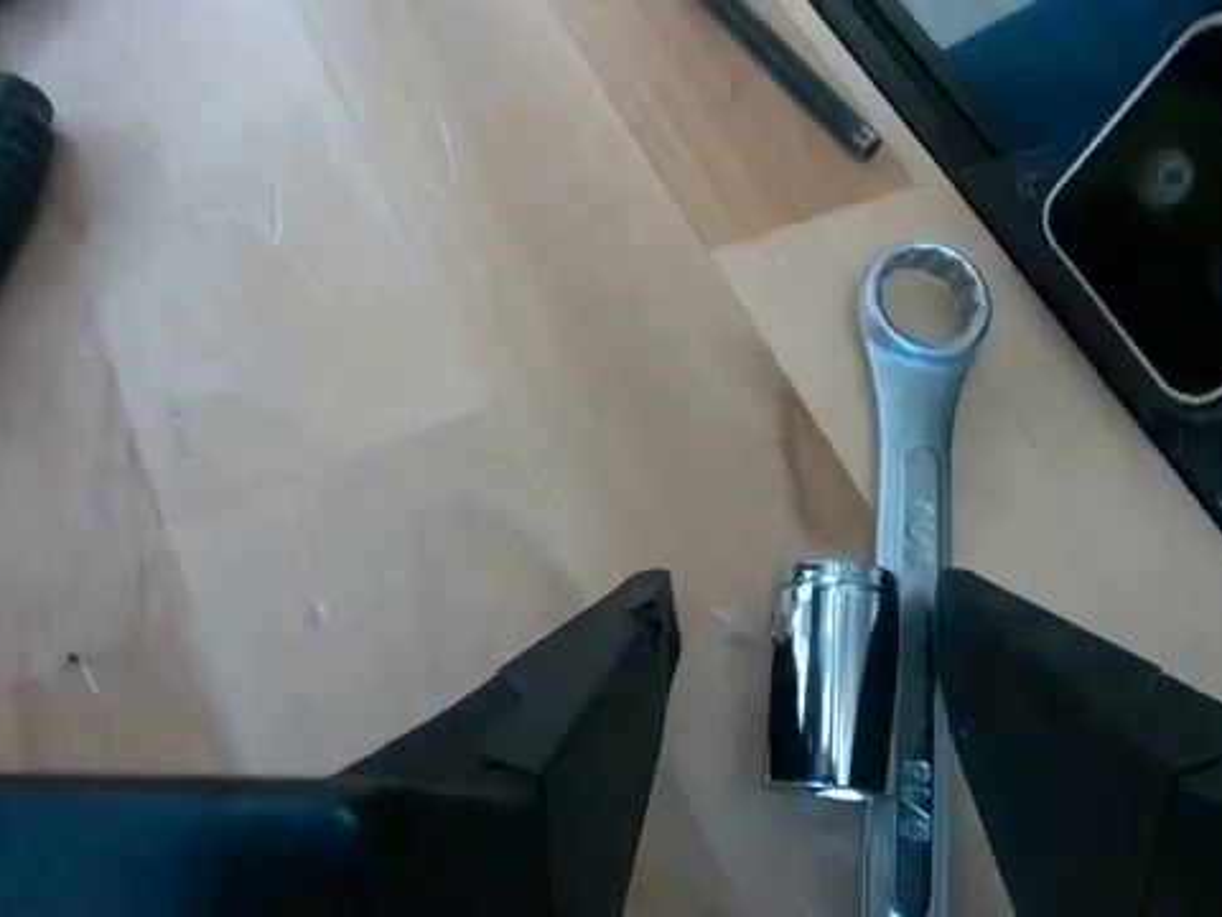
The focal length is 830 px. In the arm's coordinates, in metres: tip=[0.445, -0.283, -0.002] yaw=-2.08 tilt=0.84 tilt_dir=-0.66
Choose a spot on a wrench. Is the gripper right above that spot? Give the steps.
Wrench: pixel (912, 459)
Where the gripper would land: (812, 609)
Gap right in the image ~ 0.017 m
Gap up in the image ~ 0.025 m
Image right, in the arm's axes = (cos(yaw), sin(yaw)) = (cos(-2.08), sin(-2.08)) = (-0.487, -0.873)
Image up, in the arm's axes = (-sin(yaw), cos(yaw)) = (0.873, -0.487)
Move = gap right * image right + gap up * image up = 0.017 * (-0.487, -0.873) + 0.025 * (0.873, -0.487) = (0.014, -0.027) m
Target = tip + move = (0.445, -0.283) + (0.014, -0.027) = (0.459, -0.310) m
Distance to move = sqrt(0.014**2 + (-0.027)**2) = 0.030 m
Lined up (within 0.02 m)? 0.030 >= 0.02, so no
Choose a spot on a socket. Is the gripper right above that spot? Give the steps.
Socket: pixel (836, 676)
Where the gripper would land: (812, 609)
Gap right in the image ~ 0.000 m
Gap up in the image ~ -0.010 m
Image right, in the arm's axes = (cos(yaw), sin(yaw)) = (cos(-2.08), sin(-2.08)) = (-0.487, -0.873)
Image up, in the arm's axes = (-sin(yaw), cos(yaw)) = (0.873, -0.487)
Move = gap right * image right + gap up * image up = 0.000 * (-0.487, -0.873) + (-0.010) * (0.873, -0.487) = (-0.009, 0.005) m
Target = tip + move = (0.445, -0.283) + (-0.009, 0.005) = (0.436, -0.278) m
Distance to move = sqrt((-0.009)**2 + 0.005**2) = 0.010 m
Lined up (within 0.02 m)? 0.010 < 0.02, so yes
